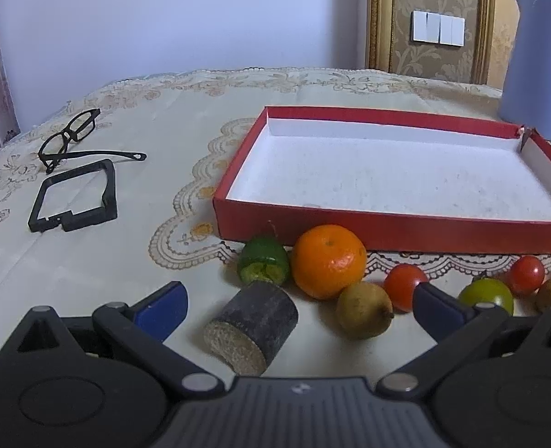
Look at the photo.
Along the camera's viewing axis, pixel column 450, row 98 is 49.8 centimetres out.
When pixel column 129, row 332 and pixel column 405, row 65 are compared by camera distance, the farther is pixel column 405, row 65.
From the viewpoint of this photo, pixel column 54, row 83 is 88.3 centimetres away.
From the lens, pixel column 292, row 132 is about 36.1 centimetres away.
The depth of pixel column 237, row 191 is 26.6 centimetres.
